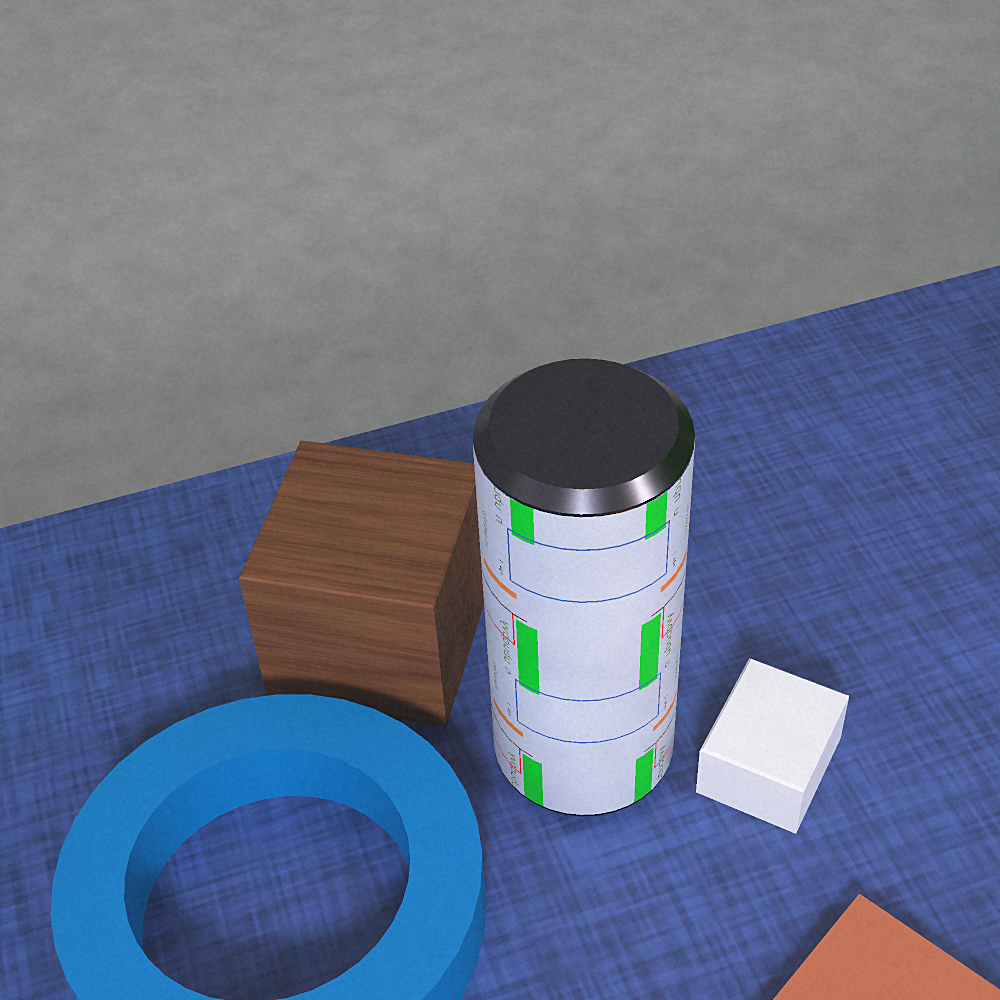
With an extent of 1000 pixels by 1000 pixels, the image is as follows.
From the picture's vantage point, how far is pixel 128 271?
2.140 meters

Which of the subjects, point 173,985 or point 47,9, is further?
point 47,9

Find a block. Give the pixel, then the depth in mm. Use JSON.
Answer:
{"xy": [771, 744], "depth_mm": 443}

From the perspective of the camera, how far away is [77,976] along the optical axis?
0.401 metres

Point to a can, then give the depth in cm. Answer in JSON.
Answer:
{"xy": [583, 578], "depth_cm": 37.5}

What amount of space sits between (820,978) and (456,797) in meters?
0.107

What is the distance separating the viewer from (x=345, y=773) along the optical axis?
1.468ft

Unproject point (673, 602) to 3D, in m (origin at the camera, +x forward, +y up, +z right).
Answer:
(0.400, -0.026, 0.044)

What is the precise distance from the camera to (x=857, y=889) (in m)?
0.436

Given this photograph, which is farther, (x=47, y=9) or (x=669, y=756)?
(x=47, y=9)

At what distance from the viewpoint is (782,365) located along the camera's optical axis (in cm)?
58.5

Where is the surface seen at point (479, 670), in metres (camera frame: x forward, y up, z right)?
(0.493, -0.053, -0.006)

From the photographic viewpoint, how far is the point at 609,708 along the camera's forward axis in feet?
1.359

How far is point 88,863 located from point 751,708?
0.188 m

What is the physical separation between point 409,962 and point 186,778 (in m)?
0.086

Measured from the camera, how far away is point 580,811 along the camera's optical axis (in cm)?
44.9

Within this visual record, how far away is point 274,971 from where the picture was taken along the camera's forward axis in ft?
1.396

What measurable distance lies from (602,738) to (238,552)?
16.5cm

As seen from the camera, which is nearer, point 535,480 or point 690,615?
point 535,480
